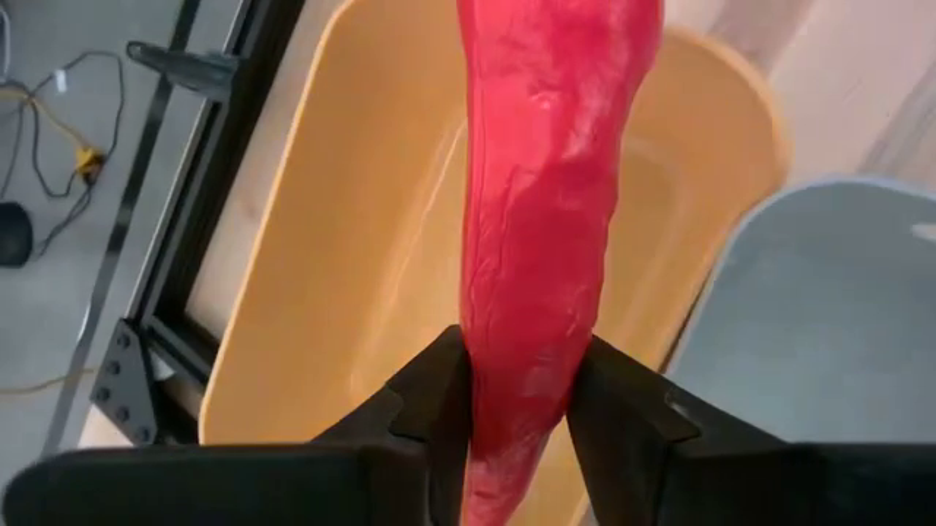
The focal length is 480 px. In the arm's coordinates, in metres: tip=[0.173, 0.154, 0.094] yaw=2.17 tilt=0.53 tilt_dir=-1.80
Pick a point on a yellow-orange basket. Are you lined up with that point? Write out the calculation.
Yellow-orange basket: at (329, 233)
Going straight down, the gripper lands at: (516, 350)
Offset right in the image ≈ -0.093 m
Offset up in the image ≈ 0.037 m
Image right, in the arm's axes = (cos(yaw), sin(yaw)) = (cos(2.17), sin(2.17)) = (-0.564, 0.826)
Image up, in the arm's axes = (-sin(yaw), cos(yaw)) = (-0.826, -0.564)
Move = offset right * image right + offset up * image up = -0.093 * (-0.564, 0.826) + 0.037 * (-0.826, -0.564) = (0.022, -0.098) m
New position = tip + move = (0.173, 0.154) + (0.022, -0.098) = (0.195, 0.056) m
Length of the move = sqrt(0.022^2 + (-0.098)^2) = 0.100 m
Lined up (within 0.02 m)? 0.100 >= 0.02, so no
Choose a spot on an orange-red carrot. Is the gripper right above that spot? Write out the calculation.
Orange-red carrot: at (549, 174)
Going straight down, the gripper lands at: (516, 350)
Offset right in the image ≈ 0.016 m
Offset up in the image ≈ 0.031 m
Image right, in the arm's axes = (cos(yaw), sin(yaw)) = (cos(2.17), sin(2.17)) = (-0.564, 0.826)
Image up, in the arm's axes = (-sin(yaw), cos(yaw)) = (-0.826, -0.564)
Move = offset right * image right + offset up * image up = 0.016 * (-0.564, 0.826) + 0.031 * (-0.826, -0.564) = (-0.035, -0.004) m
New position = tip + move = (0.173, 0.154) + (-0.035, -0.004) = (0.138, 0.150) m
Length of the move = sqrt((-0.035)^2 + (-0.004)^2) = 0.035 m
Lined up (within 0.02 m)? 0.035 >= 0.02, so no
